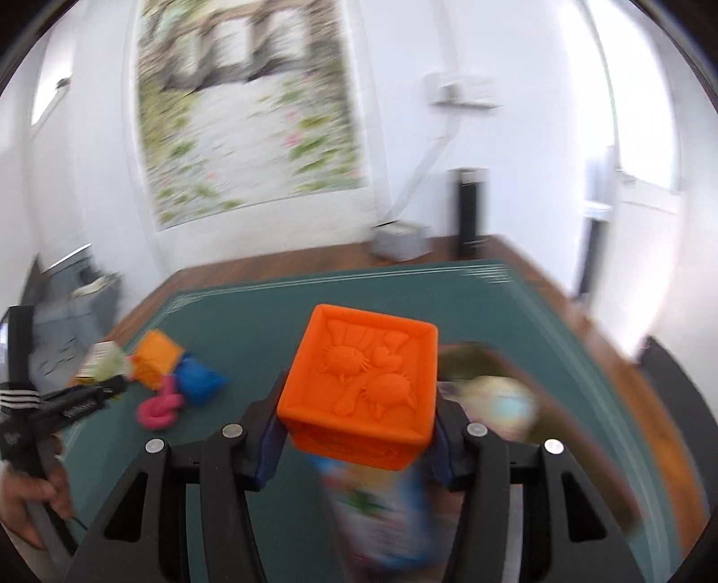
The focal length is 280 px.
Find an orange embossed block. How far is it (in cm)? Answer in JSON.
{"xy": [357, 399], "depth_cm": 9.3}
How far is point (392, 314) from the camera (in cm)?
40.9
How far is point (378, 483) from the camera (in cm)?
13.5
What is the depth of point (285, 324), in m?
0.42
